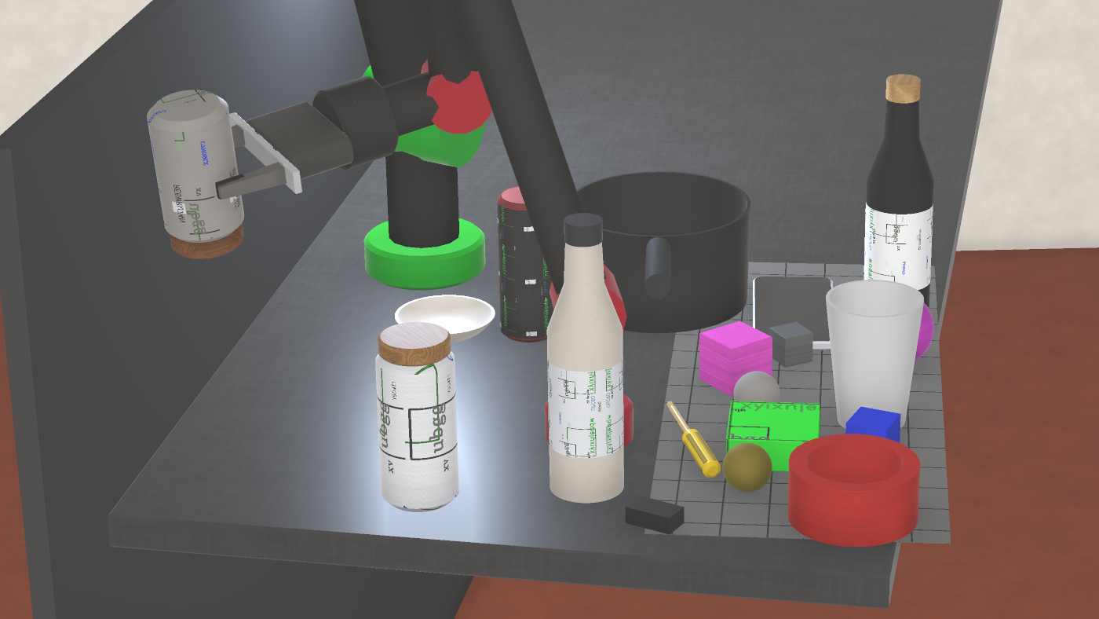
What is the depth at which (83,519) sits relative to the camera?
2.36 m

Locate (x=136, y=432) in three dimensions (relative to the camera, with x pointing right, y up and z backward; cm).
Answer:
(-35.9, -10.7, -247.7)

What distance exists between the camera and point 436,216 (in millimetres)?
2689

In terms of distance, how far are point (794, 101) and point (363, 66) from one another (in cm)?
48.1

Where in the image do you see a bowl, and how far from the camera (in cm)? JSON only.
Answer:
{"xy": [449, 314], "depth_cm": 262.2}

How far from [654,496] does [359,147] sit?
0.37 m

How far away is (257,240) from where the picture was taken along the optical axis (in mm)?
2797

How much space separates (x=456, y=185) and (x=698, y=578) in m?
0.64

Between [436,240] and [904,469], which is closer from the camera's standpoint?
[904,469]

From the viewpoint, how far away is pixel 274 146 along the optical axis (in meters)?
2.26

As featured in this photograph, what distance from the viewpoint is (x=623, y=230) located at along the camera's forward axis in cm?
271.7

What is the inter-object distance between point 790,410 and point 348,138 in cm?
43.3

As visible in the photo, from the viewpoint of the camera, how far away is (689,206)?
8.885 feet

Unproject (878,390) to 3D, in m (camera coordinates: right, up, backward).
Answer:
(0.273, -0.067, -2.363)

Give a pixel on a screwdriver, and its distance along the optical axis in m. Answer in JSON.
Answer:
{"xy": [697, 446], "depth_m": 2.333}

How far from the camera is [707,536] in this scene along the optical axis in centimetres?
222.0

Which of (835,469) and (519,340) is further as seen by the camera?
(519,340)

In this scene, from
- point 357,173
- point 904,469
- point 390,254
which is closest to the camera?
point 904,469

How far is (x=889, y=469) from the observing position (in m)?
2.25
